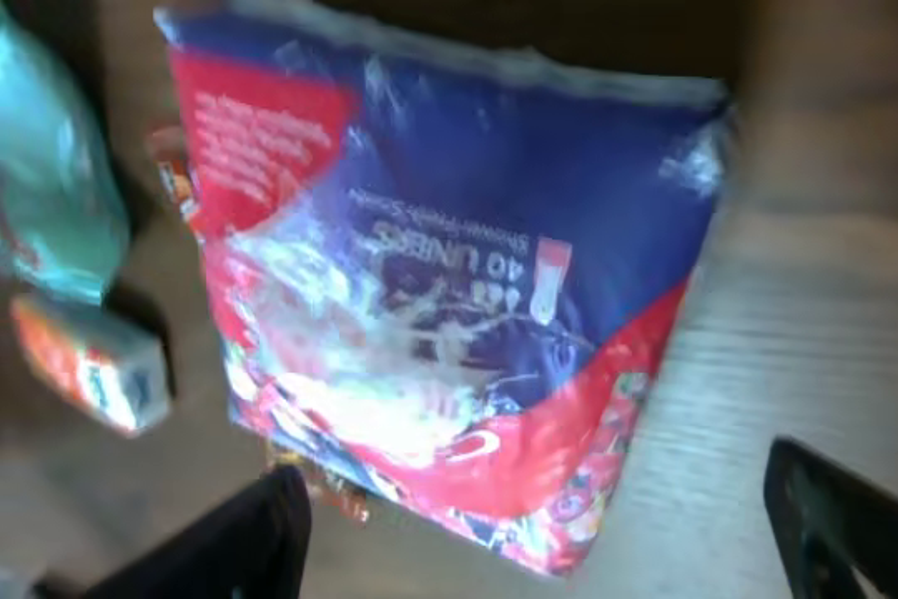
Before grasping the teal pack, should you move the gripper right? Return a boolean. False
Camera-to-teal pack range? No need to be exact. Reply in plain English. Approximately 21 cm.
